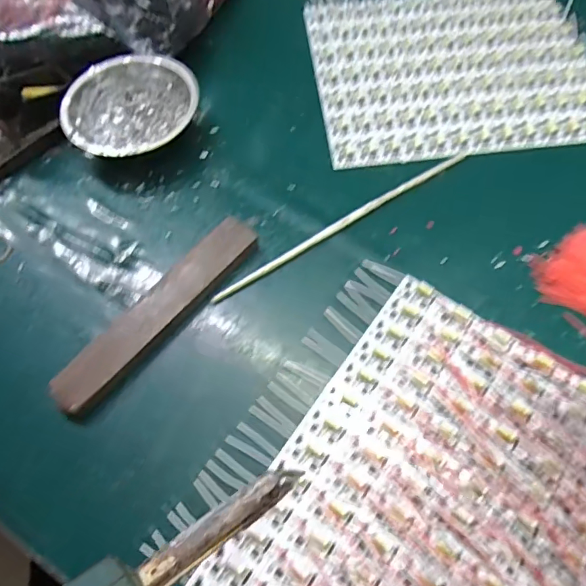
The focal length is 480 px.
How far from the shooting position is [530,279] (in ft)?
1.33

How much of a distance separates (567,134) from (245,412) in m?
0.41

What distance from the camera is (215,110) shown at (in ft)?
1.64

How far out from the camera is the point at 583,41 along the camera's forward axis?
1.717 feet

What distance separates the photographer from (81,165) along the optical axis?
0.47 meters

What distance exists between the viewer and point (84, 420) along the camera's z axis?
0.35 metres

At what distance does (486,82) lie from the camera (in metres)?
0.50

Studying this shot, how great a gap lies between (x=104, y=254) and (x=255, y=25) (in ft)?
1.09

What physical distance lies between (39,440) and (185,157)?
27.9cm

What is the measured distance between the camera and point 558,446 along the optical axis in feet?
1.12

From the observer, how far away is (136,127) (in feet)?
1.56

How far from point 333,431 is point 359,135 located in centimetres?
28.7

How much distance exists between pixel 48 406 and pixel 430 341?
0.965 ft

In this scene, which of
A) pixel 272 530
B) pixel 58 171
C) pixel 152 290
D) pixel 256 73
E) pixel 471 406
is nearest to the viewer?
pixel 272 530

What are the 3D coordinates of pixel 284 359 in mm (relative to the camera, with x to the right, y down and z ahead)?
(-6, 52, 375)

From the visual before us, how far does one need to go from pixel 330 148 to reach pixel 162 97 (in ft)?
0.59

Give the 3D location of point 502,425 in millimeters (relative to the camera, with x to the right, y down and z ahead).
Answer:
(153, 97, 351)

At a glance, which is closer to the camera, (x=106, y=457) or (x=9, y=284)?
(x=106, y=457)

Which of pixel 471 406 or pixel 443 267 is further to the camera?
pixel 443 267

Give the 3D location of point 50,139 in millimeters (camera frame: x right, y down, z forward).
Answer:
(-237, -150, 471)

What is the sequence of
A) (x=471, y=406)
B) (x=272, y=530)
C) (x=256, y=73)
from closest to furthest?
1. (x=272, y=530)
2. (x=471, y=406)
3. (x=256, y=73)

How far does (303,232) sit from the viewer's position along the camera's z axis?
1.417 ft

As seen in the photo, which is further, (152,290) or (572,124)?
(572,124)
